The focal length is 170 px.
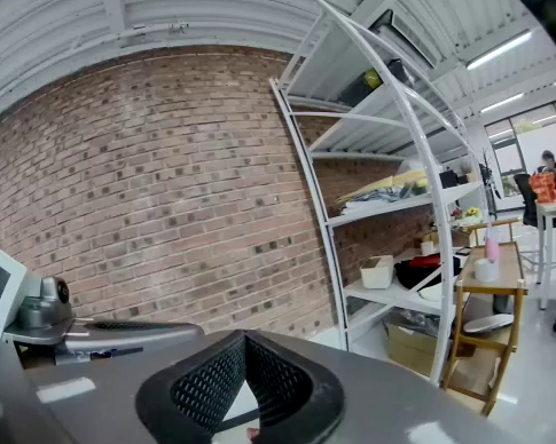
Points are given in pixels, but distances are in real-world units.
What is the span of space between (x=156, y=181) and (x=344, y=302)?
3.919 feet

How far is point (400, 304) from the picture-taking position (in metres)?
0.66

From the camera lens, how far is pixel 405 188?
2.026 feet

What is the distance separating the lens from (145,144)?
0.68 meters

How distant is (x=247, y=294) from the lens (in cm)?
79.9

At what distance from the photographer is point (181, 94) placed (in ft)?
2.58

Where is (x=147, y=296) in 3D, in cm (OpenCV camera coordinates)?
(-57.9, 33.0, 59.4)

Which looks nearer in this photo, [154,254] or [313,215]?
[154,254]

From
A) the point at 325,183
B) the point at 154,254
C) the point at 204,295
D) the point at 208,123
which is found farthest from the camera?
the point at 325,183

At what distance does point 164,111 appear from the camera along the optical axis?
0.73 meters

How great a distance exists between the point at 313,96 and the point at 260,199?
83.0cm

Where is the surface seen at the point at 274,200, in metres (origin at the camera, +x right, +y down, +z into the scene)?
(-0.017, -0.113, 0.930)

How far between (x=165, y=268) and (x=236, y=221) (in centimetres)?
40.2

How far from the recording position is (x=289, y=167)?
1000 millimetres

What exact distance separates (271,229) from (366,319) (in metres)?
0.67

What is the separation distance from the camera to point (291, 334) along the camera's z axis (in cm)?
87.6

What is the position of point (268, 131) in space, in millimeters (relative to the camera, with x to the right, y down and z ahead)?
(-41, -536, 979)

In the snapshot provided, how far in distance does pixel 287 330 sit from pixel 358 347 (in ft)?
1.65

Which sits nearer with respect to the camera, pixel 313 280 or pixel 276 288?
pixel 276 288

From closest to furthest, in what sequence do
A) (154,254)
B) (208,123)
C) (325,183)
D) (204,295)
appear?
(154,254) < (204,295) < (208,123) < (325,183)

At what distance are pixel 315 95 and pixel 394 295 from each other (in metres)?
1.26

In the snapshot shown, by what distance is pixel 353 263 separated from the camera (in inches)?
44.10

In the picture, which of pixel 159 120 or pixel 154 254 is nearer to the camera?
pixel 154 254
